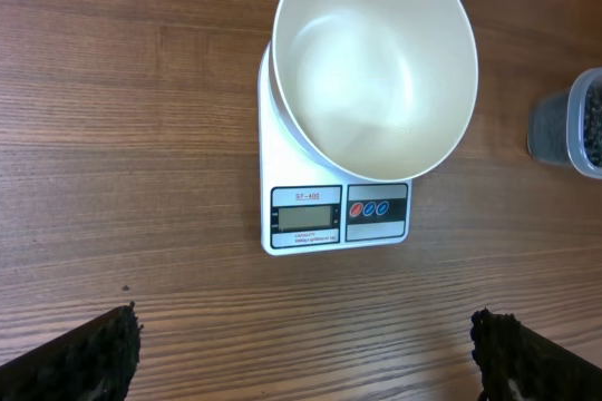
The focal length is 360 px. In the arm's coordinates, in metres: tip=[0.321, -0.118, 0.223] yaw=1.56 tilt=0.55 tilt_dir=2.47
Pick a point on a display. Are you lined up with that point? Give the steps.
Display: at (312, 216)
Where the gripper would land: (218, 231)
Gap right in the image: about 0.081 m
Gap up in the image: about 0.014 m
Image right, in the arm's axes = (cos(yaw), sin(yaw)) = (cos(1.56), sin(1.56)) = (0.011, 1.000)
Image up, in the arm's axes = (-sin(yaw), cos(yaw)) = (-1.000, 0.011)
Move = gap right * image right + gap up * image up = 0.081 * (0.011, 1.000) + 0.014 * (-1.000, 0.011) = (-0.013, 0.081) m
Target = tip + move = (0.321, -0.118) + (-0.013, 0.081) = (0.308, -0.037) m
Length of the move = sqrt((-0.013)^2 + 0.081^2) = 0.082 m
Lined up (within 0.02 m)? 0.082 >= 0.02, so no
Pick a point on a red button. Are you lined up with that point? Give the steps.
Red button: at (357, 206)
Where the gripper would land: (218, 231)
Gap right in the image: about 0.125 m
Gap up in the image: about 0.022 m
Image right, in the arm's axes = (cos(yaw), sin(yaw)) = (cos(1.56), sin(1.56)) = (0.011, 1.000)
Image up, in the arm's axes = (-sin(yaw), cos(yaw)) = (-1.000, 0.011)
Move = gap right * image right + gap up * image up = 0.125 * (0.011, 1.000) + 0.022 * (-1.000, 0.011) = (-0.021, 0.125) m
Target = tip + move = (0.321, -0.118) + (-0.021, 0.125) = (0.300, 0.007) m
Length of the move = sqrt((-0.021)^2 + 0.125^2) = 0.127 m
Lined up (within 0.02 m)? 0.127 >= 0.02, so no
